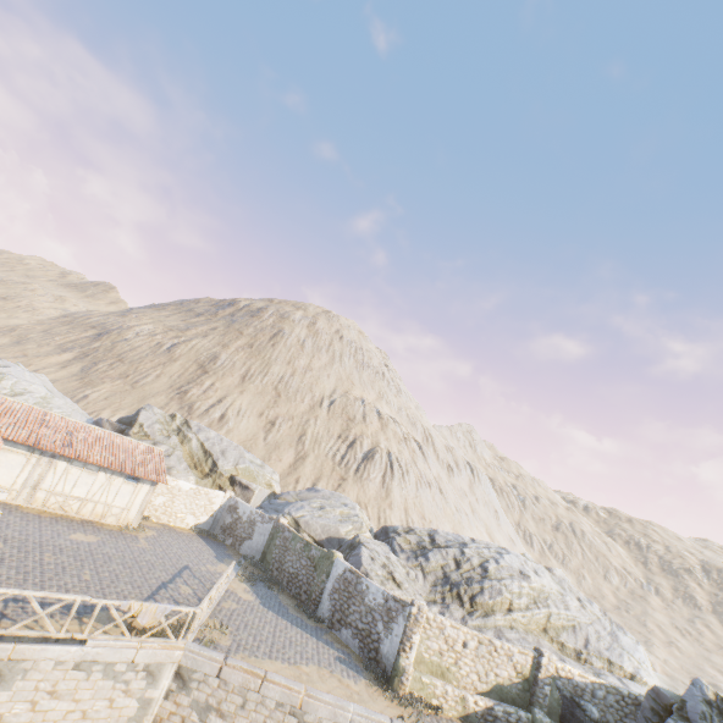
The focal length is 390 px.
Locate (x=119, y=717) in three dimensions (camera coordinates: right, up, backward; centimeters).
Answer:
(-731, -1075, -1157)

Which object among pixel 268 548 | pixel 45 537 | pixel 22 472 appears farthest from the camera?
pixel 268 548

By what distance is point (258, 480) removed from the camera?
34.7 meters

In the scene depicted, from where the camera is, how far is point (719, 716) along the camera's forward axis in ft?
46.4

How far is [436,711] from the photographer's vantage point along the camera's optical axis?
15150 millimetres

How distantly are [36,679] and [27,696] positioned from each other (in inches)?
15.8

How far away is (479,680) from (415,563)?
8942mm

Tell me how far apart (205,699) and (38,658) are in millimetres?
5167

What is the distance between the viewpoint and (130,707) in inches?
463

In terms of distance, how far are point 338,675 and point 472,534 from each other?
2085 inches

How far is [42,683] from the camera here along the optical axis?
10.4 meters

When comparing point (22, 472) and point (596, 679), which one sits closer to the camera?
point (596, 679)

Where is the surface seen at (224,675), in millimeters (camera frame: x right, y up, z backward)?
(-4520, -10353, -12671)

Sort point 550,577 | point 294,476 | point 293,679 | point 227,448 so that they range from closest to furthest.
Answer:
point 293,679 < point 550,577 < point 227,448 < point 294,476

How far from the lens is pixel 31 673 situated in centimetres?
1027

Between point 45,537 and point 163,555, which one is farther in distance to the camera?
point 163,555

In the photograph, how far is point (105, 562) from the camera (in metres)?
17.0

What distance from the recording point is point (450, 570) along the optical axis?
25.4m

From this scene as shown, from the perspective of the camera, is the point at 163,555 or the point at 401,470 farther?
the point at 401,470

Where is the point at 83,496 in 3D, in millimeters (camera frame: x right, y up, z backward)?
(-15455, -7567, -21396)

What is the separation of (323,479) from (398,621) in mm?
35718

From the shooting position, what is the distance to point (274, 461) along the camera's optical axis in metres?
52.4

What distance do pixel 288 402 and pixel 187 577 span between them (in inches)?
1879
